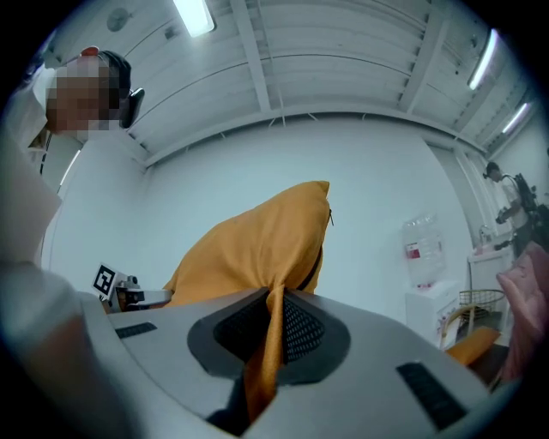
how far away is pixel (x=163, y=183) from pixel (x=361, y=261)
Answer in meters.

About 2.282 m.

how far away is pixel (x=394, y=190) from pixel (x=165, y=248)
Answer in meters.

About 2.175 m.

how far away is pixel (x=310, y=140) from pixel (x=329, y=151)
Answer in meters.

About 0.247 m.

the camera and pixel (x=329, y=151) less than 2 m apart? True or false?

true

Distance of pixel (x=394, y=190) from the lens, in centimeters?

Pixel (x=394, y=190) sits about 88.0 cm away.

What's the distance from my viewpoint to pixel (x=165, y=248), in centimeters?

Maybe 101.5 cm.

